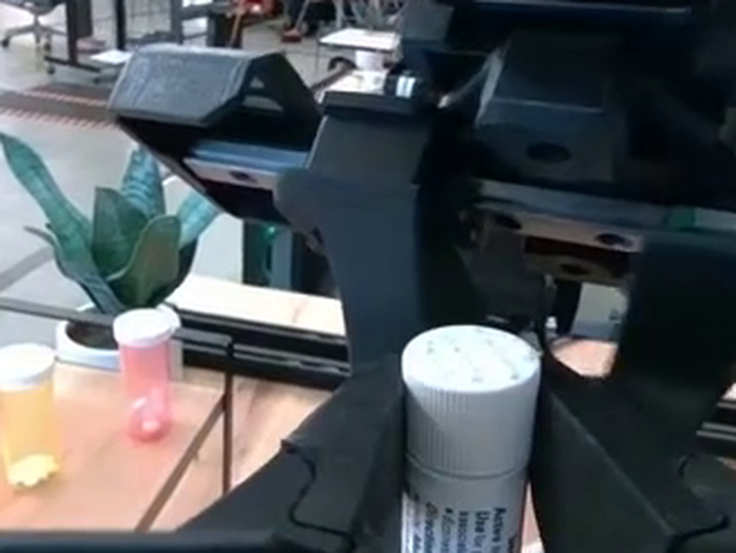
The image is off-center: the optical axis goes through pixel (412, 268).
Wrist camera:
Q1. Compute the position of the white-capped labelled vial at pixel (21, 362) relative to the camera in centimeters. Axis convention: x right, y forward, z up.
A1. (-16.8, 31.0, -4.1)

